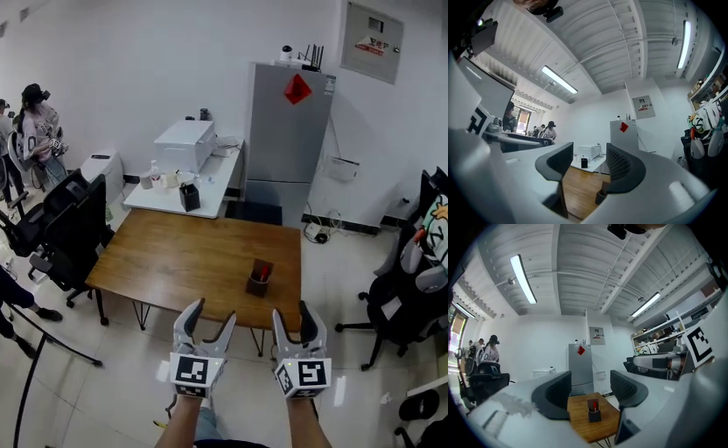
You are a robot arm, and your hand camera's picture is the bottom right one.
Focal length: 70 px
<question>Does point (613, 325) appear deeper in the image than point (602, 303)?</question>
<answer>Yes.</answer>
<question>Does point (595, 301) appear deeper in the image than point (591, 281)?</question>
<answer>Yes.</answer>
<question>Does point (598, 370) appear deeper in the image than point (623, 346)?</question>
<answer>No.</answer>
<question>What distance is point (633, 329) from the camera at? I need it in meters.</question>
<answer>2.85 meters.</answer>
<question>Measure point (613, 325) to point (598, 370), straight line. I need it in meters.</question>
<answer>1.77 meters.</answer>
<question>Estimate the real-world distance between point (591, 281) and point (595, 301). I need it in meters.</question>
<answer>0.65 meters.</answer>
